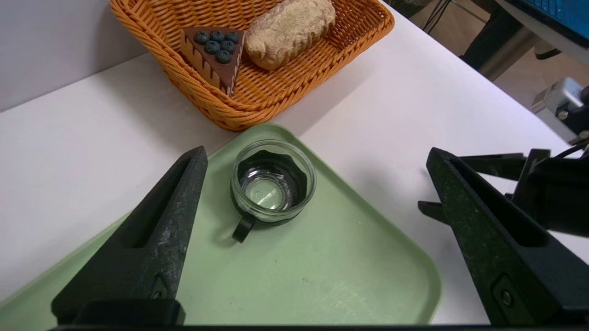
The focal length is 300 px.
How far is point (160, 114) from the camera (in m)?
0.33
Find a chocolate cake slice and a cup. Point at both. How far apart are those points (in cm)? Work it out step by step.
Chocolate cake slice: at (211, 45), depth: about 30.9 cm
Cup: at (273, 177), depth: about 31.3 cm
Offset across the image: about 15.2 cm
Depth offset = 31.3 - 30.9 = 0.4 cm
Distance = sqrt(offset across the image^2 + depth offset^2) = sqrt(15.2^2 + 0.4^2) = 15.2 cm
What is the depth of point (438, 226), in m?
0.35
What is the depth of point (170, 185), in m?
0.10
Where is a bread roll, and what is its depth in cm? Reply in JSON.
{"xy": [285, 31], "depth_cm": 36.7}
